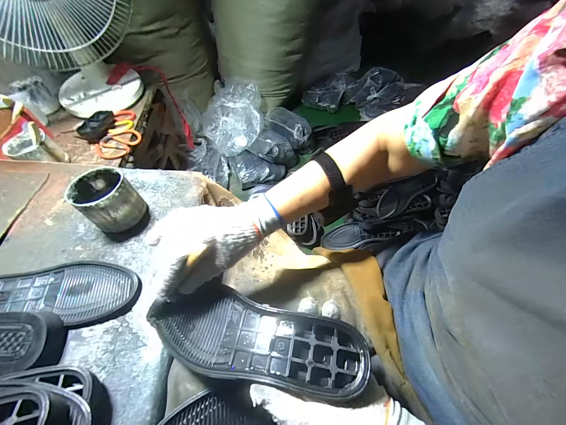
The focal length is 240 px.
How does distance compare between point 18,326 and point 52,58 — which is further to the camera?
point 52,58

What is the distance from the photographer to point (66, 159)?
0.631 metres

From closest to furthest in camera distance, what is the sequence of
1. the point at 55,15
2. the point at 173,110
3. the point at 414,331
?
the point at 414,331, the point at 55,15, the point at 173,110

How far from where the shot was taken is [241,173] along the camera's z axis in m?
1.164

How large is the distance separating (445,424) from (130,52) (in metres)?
1.447

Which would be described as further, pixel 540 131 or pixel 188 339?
pixel 188 339

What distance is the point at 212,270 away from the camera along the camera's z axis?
0.323 m

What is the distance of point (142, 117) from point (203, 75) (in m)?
0.720

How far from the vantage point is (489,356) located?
0.193 meters

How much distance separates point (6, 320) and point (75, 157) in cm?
46.9

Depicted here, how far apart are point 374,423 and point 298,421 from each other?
0.072 m

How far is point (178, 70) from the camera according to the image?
3.985 feet

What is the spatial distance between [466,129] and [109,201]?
0.492 metres

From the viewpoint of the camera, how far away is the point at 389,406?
0.246 metres

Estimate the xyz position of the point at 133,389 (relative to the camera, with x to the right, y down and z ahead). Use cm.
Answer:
(-19.2, 22.7, 31.2)

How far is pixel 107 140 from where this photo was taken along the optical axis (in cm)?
67.7

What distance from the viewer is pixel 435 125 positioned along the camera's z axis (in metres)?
0.259

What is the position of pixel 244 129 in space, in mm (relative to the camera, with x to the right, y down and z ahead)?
(-188, -412, 1202)

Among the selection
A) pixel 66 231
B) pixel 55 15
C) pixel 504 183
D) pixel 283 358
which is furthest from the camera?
pixel 55 15

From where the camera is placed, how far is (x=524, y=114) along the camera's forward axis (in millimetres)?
181

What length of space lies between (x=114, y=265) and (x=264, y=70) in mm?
1170

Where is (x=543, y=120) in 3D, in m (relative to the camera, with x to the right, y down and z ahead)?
(0.190, -0.067, 0.177)

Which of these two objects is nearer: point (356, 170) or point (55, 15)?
point (356, 170)
